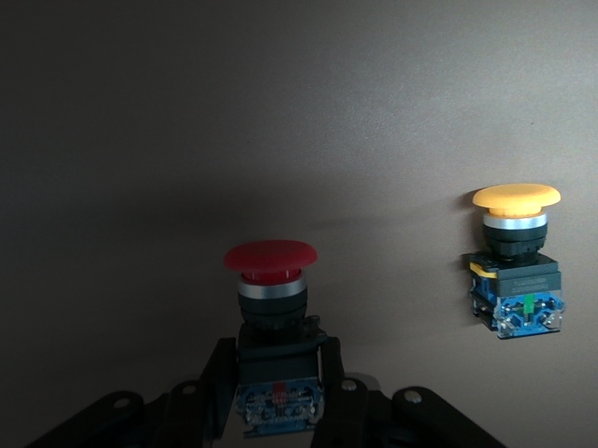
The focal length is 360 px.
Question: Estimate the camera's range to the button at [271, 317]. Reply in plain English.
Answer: The button at [271, 317] sits about 14.5 centimeters away.

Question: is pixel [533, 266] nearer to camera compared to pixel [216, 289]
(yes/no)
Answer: Yes.

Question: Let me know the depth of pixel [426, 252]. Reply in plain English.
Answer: The depth is 20.6 centimeters.

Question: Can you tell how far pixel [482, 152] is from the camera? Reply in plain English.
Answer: 19.7 centimeters, roughly.

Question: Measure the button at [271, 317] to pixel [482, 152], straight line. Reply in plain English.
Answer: Just about 14.5 centimeters.

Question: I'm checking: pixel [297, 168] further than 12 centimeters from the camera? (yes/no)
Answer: Yes.

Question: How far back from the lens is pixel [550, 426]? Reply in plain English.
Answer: Around 22.8 centimeters.

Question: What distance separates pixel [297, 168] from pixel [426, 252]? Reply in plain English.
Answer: Approximately 8.7 centimeters.

